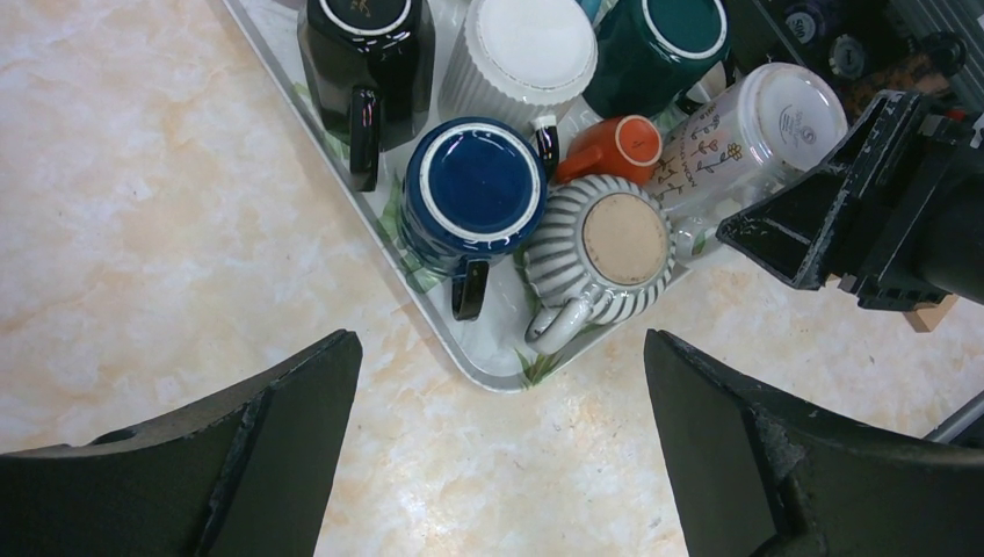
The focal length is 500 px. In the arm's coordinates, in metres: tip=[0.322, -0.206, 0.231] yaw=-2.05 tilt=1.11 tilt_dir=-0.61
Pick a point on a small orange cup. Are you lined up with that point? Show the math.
Small orange cup: at (616, 147)
Where the gripper would land if lowered straight down: (424, 371)
Gap right in the picture: about 0.121 m
Gap up in the picture: about 0.152 m
Picture right, in the arm's axes = (cos(yaw), sin(yaw)) = (cos(-2.05), sin(-2.05)) = (-0.461, -0.887)
Picture up, in the arm's axes = (-sin(yaw), cos(yaw)) = (0.887, -0.461)
Move = gap right * picture right + gap up * picture up = 0.121 * (-0.461, -0.887) + 0.152 * (0.887, -0.461) = (0.079, -0.177) m
Target = tip + move = (0.322, -0.206) + (0.079, -0.177) = (0.401, -0.383) m
Distance to move = sqrt(0.079^2 + (-0.177)^2) = 0.194 m
Lined up (within 0.02 m)? 0.194 >= 0.02, so no
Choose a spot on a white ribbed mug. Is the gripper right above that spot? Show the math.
White ribbed mug: at (523, 55)
Where the gripper would land if lowered straight down: (424, 371)
Gap right in the picture: about 0.040 m
Gap up in the picture: about 0.177 m
Picture right, in the arm's axes = (cos(yaw), sin(yaw)) = (cos(-2.05), sin(-2.05)) = (-0.461, -0.887)
Picture up, in the arm's axes = (-sin(yaw), cos(yaw)) = (0.887, -0.461)
Move = gap right * picture right + gap up * picture up = 0.040 * (-0.461, -0.887) + 0.177 * (0.887, -0.461) = (0.139, -0.117) m
Target = tip + move = (0.322, -0.206) + (0.139, -0.117) = (0.461, -0.323) m
Distance to move = sqrt(0.139^2 + (-0.117)^2) = 0.182 m
Lined up (within 0.02 m)? 0.182 >= 0.02, so no
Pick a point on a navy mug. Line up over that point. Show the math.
Navy mug: at (472, 205)
Where the gripper would land if lowered straight down: (424, 371)
Gap right in the picture: about 0.014 m
Gap up in the picture: about 0.088 m
Picture right, in the arm's axes = (cos(yaw), sin(yaw)) = (cos(-2.05), sin(-2.05)) = (-0.461, -0.887)
Picture up, in the arm's axes = (-sin(yaw), cos(yaw)) = (0.887, -0.461)
Move = gap right * picture right + gap up * picture up = 0.014 * (-0.461, -0.887) + 0.088 * (0.887, -0.461) = (0.072, -0.053) m
Target = tip + move = (0.322, -0.206) + (0.072, -0.053) = (0.394, -0.259) m
Distance to move = sqrt(0.072^2 + (-0.053)^2) = 0.089 m
Lined up already (within 0.02 m)? 0.089 >= 0.02, so no
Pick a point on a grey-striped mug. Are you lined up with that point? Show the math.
Grey-striped mug: at (599, 260)
Where the gripper would land if lowered straight down: (424, 371)
Gap right in the picture: about 0.095 m
Gap up in the picture: about 0.064 m
Picture right, in the arm's axes = (cos(yaw), sin(yaw)) = (cos(-2.05), sin(-2.05)) = (-0.461, -0.887)
Picture up, in the arm's axes = (-sin(yaw), cos(yaw)) = (0.887, -0.461)
Move = gap right * picture right + gap up * picture up = 0.095 * (-0.461, -0.887) + 0.064 * (0.887, -0.461) = (0.013, -0.114) m
Target = tip + move = (0.322, -0.206) + (0.013, -0.114) = (0.335, -0.320) m
Distance to move = sqrt(0.013^2 + (-0.114)^2) = 0.115 m
Lined up (within 0.02 m)? 0.115 >= 0.02, so no
